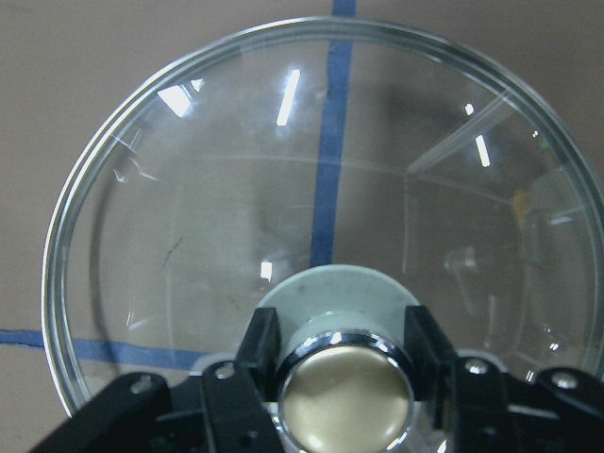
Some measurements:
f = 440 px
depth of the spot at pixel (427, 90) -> Its depth is about 189 mm.
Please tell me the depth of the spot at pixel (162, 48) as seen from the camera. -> Close to 193 mm.
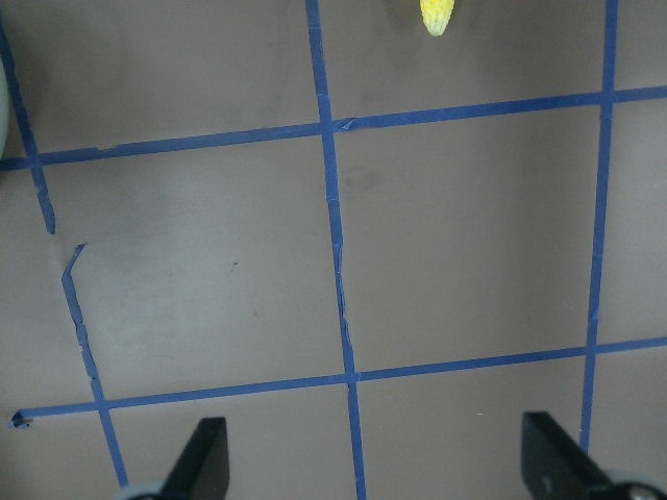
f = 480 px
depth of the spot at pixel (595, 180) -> Its depth is about 429 mm.
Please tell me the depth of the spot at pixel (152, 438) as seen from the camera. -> Close to 489 mm.
